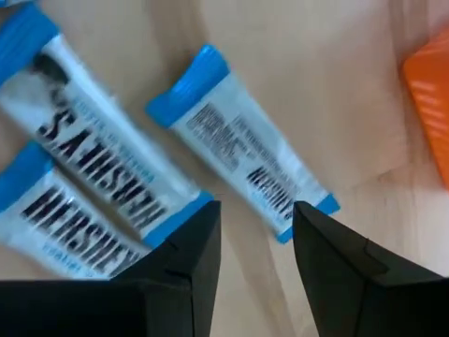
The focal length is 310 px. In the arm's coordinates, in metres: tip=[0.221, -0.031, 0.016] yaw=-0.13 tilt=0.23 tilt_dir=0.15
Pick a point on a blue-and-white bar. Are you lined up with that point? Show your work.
Blue-and-white bar: at (237, 163)
Spot straight below the gripper: (248, 195)
Error right in the image ≈ -0.006 m
Error up in the image ≈ 0.014 m
Image right, in the arm's axes = (cos(yaw), sin(yaw)) = (cos(-0.13), sin(-0.13)) = (0.992, -0.130)
Image up, in the arm's axes = (-sin(yaw), cos(yaw)) = (0.130, 0.992)
Move = error right × image right + error up × image up = -0.006 × (0.992, -0.130) + 0.014 × (0.130, 0.992) = (-0.004, 0.015) m
Goal = tip + move = (0.221, -0.031) + (-0.004, 0.015) = (0.217, -0.016) m
Length of the move = √((-0.004)² + 0.015²) = 0.016 m
Lined up (within 0.02 m)? 0.016 < 0.02, so yes
